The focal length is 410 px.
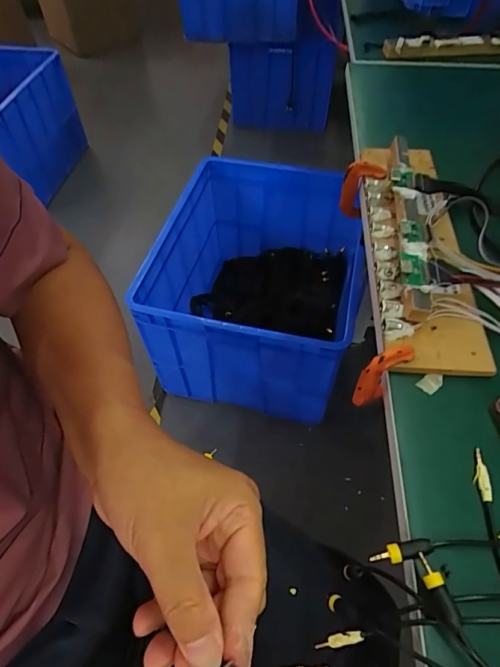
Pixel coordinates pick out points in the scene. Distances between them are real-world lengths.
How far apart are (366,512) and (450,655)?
2.624ft

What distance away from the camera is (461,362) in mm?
376

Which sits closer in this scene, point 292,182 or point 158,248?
point 158,248

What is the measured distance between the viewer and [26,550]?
0.343 meters

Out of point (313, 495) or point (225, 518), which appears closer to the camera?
point (225, 518)

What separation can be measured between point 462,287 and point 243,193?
0.958 meters

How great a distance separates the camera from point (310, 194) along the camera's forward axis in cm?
117.8

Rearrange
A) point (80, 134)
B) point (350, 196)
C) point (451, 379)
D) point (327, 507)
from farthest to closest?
point (80, 134) > point (327, 507) > point (350, 196) > point (451, 379)

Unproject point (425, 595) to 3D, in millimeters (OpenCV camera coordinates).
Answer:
(115, 172, 269)

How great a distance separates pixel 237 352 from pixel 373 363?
0.573 metres

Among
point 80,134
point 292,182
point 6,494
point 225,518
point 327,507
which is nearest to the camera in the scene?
point 225,518

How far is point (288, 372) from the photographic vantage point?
36.76 inches

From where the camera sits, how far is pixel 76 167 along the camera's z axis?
6.188 ft

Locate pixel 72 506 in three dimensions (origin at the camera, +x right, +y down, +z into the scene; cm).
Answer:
(-16.7, 16.3, 38.6)

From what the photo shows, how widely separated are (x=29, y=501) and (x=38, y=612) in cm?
10.7

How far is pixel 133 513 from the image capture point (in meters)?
0.195

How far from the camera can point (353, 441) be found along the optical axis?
1.067 metres

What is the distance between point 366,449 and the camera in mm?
1046

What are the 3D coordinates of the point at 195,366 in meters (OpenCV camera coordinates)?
(-0.133, 0.082, 1.007)

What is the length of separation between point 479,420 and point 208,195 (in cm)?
114.2

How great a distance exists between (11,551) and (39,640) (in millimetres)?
78

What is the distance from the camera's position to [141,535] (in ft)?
0.621

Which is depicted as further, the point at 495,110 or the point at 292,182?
the point at 292,182
